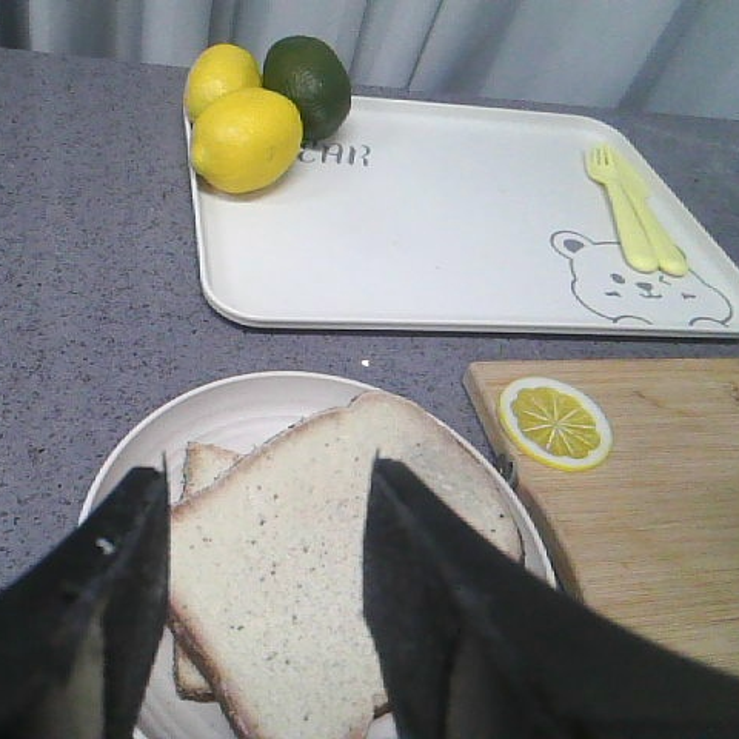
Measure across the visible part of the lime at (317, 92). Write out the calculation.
Actual span: about 7.4 cm
Opposite edges: (278, 42), (341, 122)
Span in the image = sqrt((341 - 278)^2 + (122 - 42)^2) = 102 px
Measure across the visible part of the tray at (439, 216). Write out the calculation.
Actual span: about 37.4 cm
Opposite edges: (195, 209), (697, 220)
Span in the image = sqrt((697 - 195)^2 + (220 - 209)^2) = 502 px
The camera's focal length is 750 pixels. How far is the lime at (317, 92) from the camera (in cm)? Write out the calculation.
Depth = focal length * actual span / span in the image = 750 * 7.4 / 102 = 54.4 cm
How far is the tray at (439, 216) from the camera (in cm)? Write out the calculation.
Depth = focal length * actual span / span in the image = 750 * 37.4 / 502 = 55.9 cm
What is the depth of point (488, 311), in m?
0.47
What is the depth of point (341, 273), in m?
0.47
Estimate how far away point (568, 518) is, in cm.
35.2
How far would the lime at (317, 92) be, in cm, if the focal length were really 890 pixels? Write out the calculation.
Depth = focal length * actual span / span in the image = 890 * 7.4 / 102 = 64.6 cm
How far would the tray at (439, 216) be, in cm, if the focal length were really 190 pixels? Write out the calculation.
Depth = focal length * actual span / span in the image = 190 * 37.4 / 502 = 14.2 cm
